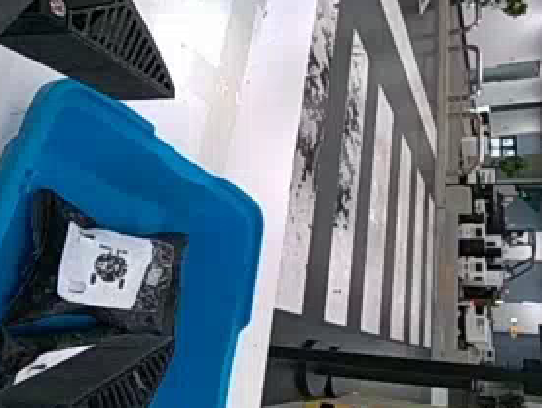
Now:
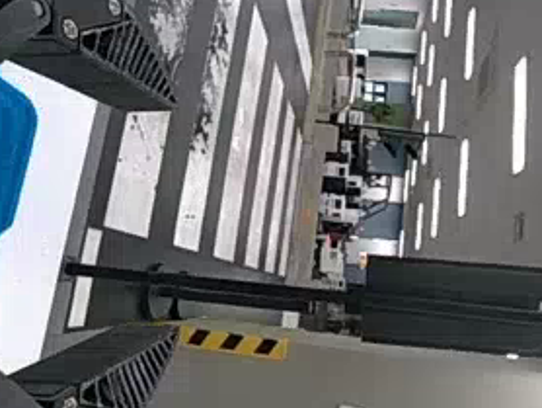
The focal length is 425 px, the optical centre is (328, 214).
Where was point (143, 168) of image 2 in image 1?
[295, 249]
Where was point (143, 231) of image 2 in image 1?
[298, 308]
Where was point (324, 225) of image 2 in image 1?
[465, 290]
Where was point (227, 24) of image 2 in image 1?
[357, 107]
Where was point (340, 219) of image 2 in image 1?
[482, 283]
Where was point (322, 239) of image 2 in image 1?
[465, 305]
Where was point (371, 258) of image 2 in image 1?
[541, 329]
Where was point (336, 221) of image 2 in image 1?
[478, 285]
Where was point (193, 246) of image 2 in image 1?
[342, 321]
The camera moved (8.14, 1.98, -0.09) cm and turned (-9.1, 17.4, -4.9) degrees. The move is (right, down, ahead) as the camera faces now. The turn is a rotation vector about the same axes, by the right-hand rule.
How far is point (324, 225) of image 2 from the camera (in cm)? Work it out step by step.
In image 1: (465, 290)
Lens distortion: small
Without the rotation = (465, 290) rotated by (9.1, -17.4, 4.9) degrees = (327, 225)
Shift in x = 327 - 324 = 3 px, too small to triangulate
Depth ≈ 999.4 cm
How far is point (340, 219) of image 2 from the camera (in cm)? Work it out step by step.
In image 1: (482, 283)
Lens distortion: small
Without the rotation = (482, 283) rotated by (9.1, -17.4, 4.9) degrees = (342, 219)
Shift in x = 342 - 340 = 2 px, too small to triangulate
Depth ≈ 988.1 cm
